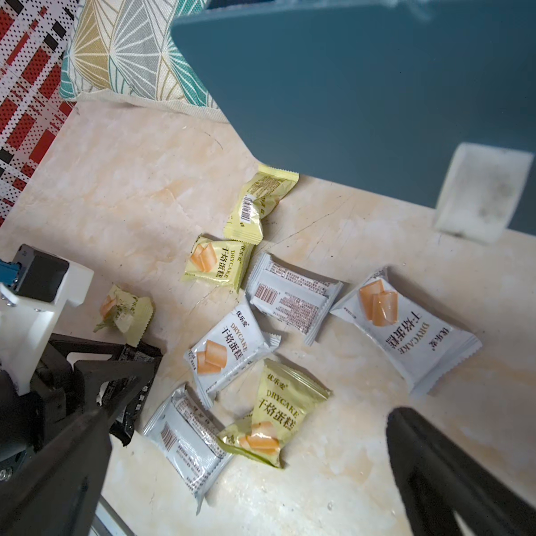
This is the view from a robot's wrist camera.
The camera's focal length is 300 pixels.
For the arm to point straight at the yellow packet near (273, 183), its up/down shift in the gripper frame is 2.2 cm up.
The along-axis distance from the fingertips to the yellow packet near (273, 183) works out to 23.5 cm.
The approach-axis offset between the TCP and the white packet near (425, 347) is 9.9 cm.
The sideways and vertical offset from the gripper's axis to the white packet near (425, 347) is 12.3 cm right and 5.2 cm down.
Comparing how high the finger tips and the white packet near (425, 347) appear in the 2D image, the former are lower.
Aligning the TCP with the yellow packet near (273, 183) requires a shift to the right.
